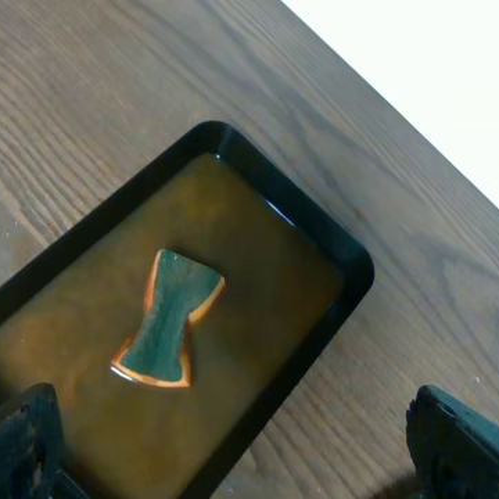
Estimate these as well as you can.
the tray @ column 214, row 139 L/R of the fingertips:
left
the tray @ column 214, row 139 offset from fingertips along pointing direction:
31.7 cm
